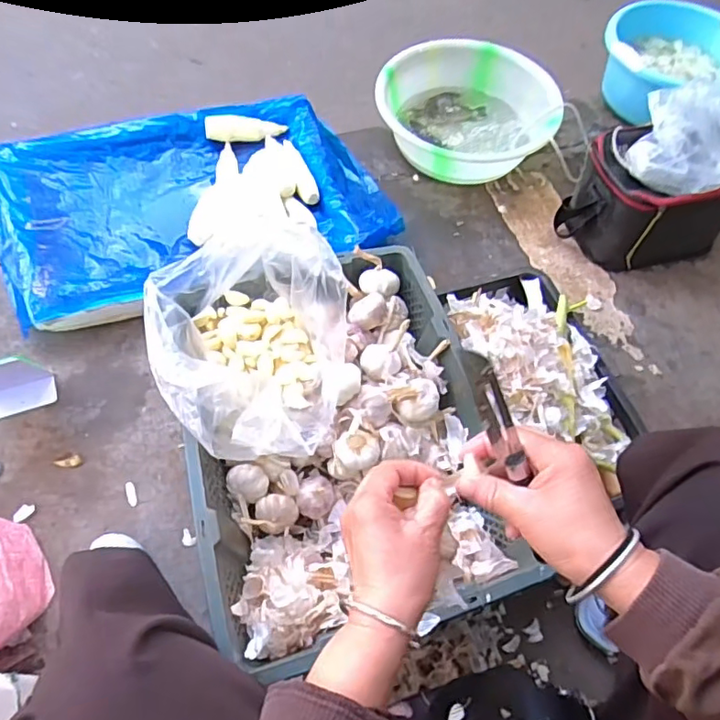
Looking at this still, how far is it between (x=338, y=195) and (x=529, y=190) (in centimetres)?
43.3

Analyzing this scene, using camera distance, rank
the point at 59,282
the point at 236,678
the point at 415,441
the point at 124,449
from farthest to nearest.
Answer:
the point at 59,282, the point at 124,449, the point at 415,441, the point at 236,678

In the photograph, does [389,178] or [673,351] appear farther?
[389,178]

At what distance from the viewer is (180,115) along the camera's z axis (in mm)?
1194

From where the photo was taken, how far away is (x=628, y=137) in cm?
106.4

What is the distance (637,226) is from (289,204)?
66.2 cm

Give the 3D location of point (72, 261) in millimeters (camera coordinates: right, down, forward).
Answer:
(-527, -181, 1031)

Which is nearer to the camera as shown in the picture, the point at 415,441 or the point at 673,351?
the point at 415,441

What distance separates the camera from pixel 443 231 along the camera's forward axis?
3.829 feet

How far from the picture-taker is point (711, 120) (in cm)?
97.5

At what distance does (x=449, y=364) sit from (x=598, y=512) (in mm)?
393

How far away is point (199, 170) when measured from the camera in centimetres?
119.6

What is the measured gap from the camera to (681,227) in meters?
1.068

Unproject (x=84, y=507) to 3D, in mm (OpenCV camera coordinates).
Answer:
(-415, 223, 848)

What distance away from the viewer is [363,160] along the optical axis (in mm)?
1269

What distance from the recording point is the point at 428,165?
1.225 metres

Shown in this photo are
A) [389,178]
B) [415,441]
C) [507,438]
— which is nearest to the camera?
[507,438]

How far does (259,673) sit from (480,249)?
0.885m

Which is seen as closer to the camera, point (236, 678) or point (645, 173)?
point (236, 678)

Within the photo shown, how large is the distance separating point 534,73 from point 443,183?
1.050 feet

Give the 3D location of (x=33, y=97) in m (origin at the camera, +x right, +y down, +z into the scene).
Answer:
(-1.339, -1.076, 2.305)

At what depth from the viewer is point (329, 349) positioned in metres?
0.672

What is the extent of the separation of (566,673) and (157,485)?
2.121ft
